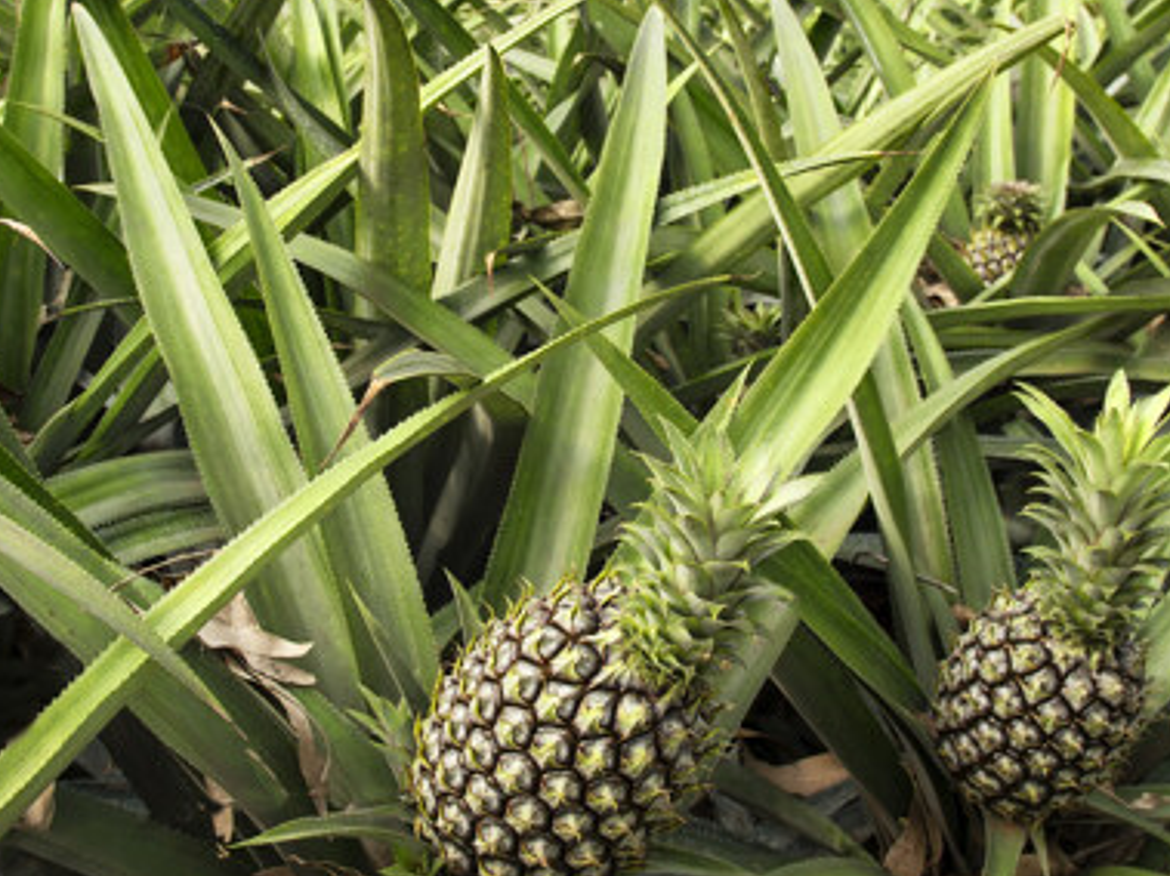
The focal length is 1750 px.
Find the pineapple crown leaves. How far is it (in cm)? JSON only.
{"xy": [1106, 510], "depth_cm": 93.4}
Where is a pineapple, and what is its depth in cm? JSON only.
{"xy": [594, 701], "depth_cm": 84.4}
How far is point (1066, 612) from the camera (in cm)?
96.6
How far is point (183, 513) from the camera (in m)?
1.127
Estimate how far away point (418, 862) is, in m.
0.896
